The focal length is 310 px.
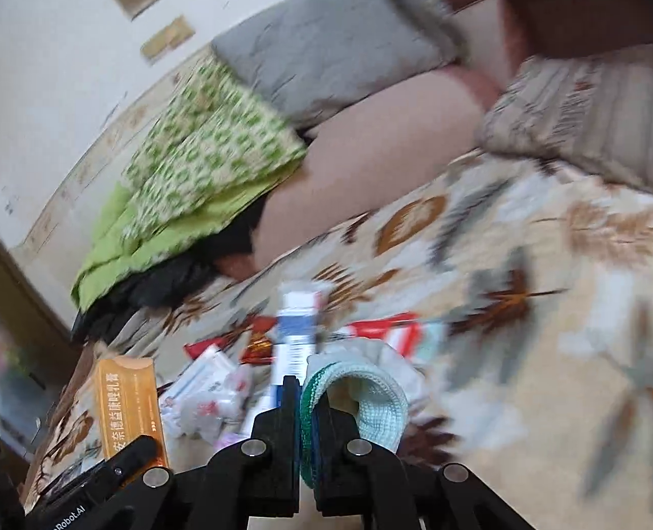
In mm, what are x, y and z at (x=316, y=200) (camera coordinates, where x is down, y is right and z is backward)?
(-130, -18, -623)

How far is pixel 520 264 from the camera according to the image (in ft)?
0.904

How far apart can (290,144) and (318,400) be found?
56.0cm

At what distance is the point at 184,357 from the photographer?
1.519 ft

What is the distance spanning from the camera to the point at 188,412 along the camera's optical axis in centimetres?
26.4

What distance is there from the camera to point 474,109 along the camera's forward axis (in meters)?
0.570

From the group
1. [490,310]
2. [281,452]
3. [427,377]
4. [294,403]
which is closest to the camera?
[281,452]

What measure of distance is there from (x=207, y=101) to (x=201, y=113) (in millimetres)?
38

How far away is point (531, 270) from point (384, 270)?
18.4cm

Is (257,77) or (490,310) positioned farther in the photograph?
(257,77)

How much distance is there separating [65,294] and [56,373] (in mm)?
339

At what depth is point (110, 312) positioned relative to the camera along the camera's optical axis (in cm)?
62.3

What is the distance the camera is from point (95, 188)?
0.833m

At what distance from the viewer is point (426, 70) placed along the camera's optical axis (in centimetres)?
65.7

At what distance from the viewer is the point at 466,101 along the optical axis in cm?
57.5

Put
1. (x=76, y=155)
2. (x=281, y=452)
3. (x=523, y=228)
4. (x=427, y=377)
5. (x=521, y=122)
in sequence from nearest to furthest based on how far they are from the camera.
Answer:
(x=281, y=452) → (x=427, y=377) → (x=523, y=228) → (x=521, y=122) → (x=76, y=155)

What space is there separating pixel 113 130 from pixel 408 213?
36.24 inches

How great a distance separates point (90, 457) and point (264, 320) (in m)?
0.369

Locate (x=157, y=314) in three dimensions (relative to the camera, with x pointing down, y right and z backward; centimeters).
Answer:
(10.2, -37.0, -60.7)

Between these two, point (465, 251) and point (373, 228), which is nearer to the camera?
point (465, 251)

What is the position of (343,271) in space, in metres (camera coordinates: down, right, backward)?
(0.009, 0.025, -0.447)

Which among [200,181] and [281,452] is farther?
[200,181]

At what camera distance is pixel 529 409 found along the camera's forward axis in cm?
16.0
